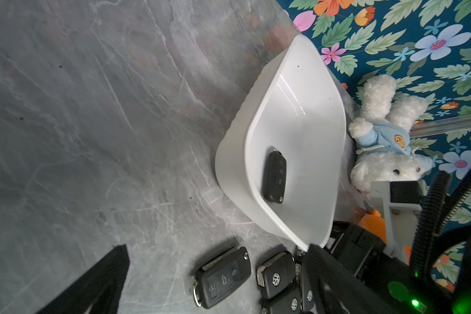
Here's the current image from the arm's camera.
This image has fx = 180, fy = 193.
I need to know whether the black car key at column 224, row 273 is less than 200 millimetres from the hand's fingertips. yes
